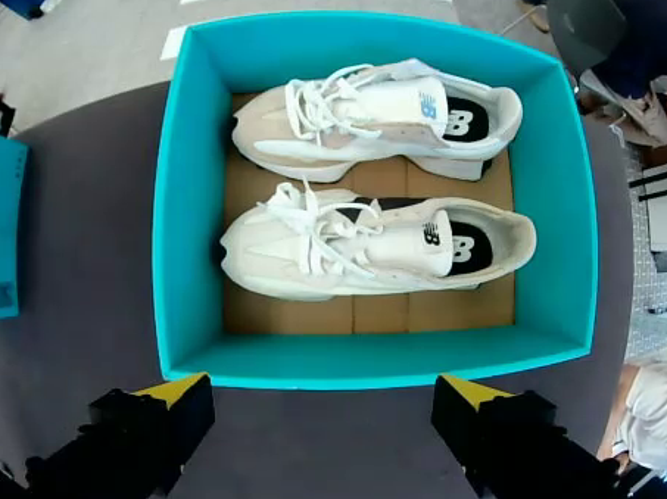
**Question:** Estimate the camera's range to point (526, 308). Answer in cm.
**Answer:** approx. 31.4 cm

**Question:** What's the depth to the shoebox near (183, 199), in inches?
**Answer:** approx. 9.0 in

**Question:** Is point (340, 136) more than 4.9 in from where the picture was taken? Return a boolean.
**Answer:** true

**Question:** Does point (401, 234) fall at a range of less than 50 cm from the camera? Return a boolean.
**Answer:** true

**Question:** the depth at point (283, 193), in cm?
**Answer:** approx. 26.4 cm

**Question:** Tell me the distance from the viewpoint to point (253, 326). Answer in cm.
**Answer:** approx. 32.8 cm

